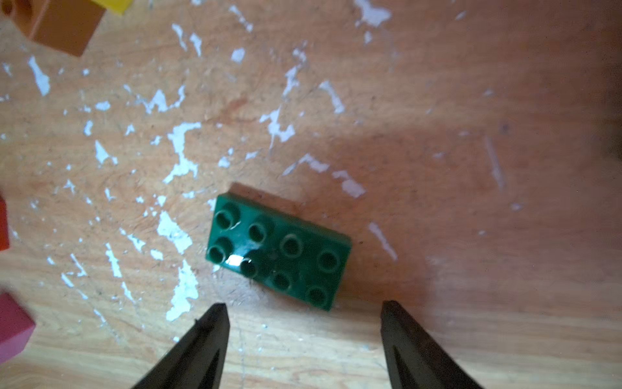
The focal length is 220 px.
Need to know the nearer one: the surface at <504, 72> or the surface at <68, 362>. The surface at <504, 72>
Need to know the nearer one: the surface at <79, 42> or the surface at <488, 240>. The surface at <488, 240>
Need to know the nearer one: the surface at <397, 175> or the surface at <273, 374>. The surface at <397, 175>
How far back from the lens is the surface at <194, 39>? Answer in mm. Around 102 mm
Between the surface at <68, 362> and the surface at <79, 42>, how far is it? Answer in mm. Around 195 mm
